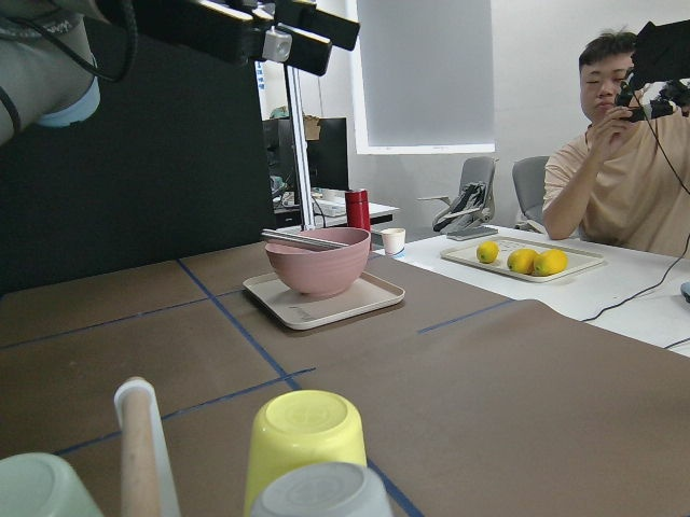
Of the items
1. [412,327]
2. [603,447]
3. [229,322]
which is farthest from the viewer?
[229,322]

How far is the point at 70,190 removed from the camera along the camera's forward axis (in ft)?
3.917

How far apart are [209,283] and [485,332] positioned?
61.9cm

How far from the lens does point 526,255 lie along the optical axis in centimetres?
122.3

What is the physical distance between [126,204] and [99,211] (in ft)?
0.212

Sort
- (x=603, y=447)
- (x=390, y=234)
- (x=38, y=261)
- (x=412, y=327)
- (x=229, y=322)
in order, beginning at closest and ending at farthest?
1. (x=603, y=447)
2. (x=412, y=327)
3. (x=229, y=322)
4. (x=38, y=261)
5. (x=390, y=234)

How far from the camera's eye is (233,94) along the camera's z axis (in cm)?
134.0

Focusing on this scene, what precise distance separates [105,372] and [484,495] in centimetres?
54.0

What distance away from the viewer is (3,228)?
3.753 feet

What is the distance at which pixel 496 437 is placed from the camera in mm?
474

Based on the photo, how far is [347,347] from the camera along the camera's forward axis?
69.9 cm

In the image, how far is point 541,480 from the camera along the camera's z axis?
0.413m

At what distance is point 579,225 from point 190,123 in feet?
3.949

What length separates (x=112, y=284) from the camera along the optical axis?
45.10 inches

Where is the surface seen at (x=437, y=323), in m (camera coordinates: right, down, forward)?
(0.137, 0.101, 0.751)

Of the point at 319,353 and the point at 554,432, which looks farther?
the point at 319,353

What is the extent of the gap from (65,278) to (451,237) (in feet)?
3.736

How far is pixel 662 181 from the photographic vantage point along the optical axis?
54.29 inches

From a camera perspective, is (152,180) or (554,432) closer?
(554,432)

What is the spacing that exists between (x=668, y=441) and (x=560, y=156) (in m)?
1.359

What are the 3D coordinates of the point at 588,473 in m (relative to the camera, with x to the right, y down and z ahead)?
(0.202, 0.182, 0.416)

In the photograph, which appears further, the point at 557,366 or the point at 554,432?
the point at 557,366

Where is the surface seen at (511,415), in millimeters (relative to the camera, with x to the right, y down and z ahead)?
(168, 162, 508)
